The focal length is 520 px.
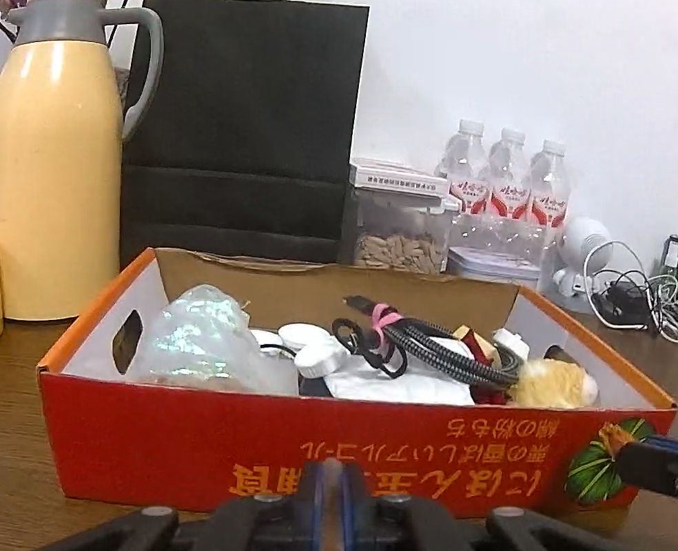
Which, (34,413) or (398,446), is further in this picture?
(34,413)

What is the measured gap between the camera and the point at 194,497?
0.215m

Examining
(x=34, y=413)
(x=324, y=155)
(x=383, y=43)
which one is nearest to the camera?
(x=34, y=413)

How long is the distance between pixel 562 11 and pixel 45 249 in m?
0.723

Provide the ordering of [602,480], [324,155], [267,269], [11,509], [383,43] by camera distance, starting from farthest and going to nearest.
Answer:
[383,43], [324,155], [267,269], [602,480], [11,509]

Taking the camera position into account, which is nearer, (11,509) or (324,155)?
(11,509)

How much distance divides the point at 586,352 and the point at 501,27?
1.653ft

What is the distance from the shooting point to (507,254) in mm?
645

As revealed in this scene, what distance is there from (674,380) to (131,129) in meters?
0.612

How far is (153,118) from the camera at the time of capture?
0.524 m

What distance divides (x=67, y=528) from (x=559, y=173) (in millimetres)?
690

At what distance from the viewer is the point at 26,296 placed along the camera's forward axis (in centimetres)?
39.1

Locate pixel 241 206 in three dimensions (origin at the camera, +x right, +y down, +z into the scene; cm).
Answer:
(-10.5, -7.6, 55.2)

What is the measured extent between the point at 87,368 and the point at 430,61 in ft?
1.906

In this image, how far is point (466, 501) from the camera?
0.768ft

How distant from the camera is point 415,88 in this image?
0.650 meters

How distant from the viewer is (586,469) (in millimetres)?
237

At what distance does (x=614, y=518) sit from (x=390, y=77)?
57.1 cm

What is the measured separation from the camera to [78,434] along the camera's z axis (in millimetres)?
198

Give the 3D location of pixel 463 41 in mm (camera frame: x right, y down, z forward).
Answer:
(167, -322, 637)

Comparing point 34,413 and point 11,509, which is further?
point 34,413

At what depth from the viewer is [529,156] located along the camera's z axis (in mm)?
688

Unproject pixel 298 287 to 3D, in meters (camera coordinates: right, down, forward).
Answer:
(-0.033, 0.010, 0.428)
